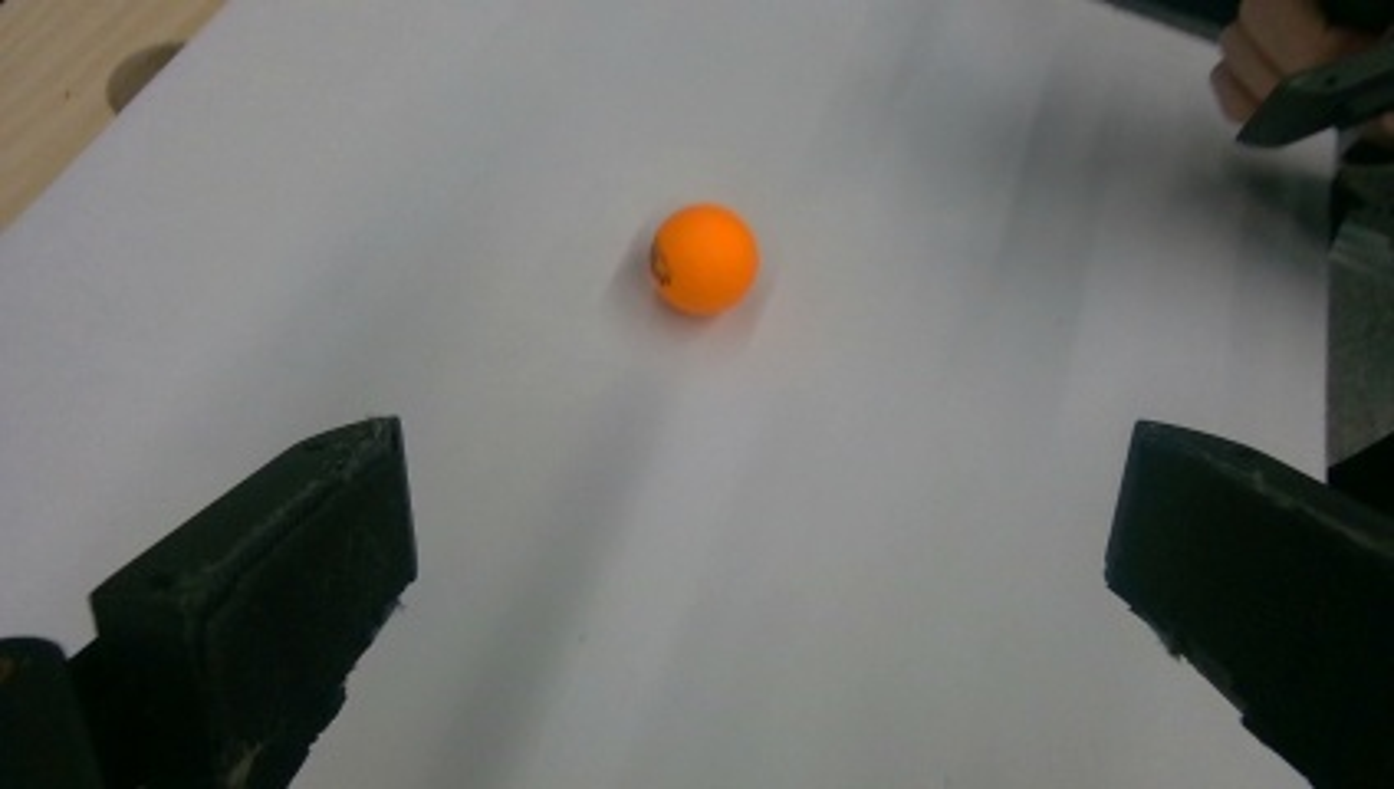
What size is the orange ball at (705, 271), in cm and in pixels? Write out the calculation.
Actual size ≈ 3.9 cm
Opposite edges: (705, 205), (705, 313)
Size in the image = 313 − 205 = 108 px
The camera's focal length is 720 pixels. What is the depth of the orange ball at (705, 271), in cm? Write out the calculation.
Distance from the camera = focal length × actual size / size in the image = 720 × 3.9 / 108 = 26.0 cm
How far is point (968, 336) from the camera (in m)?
0.30
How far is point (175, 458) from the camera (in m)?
0.24
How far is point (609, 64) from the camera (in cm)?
32.8
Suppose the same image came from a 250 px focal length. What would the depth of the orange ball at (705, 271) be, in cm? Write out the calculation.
Distance from the camera = focal length × actual size / size in the image = 250 × 3.9 / 108 = 9.0 cm
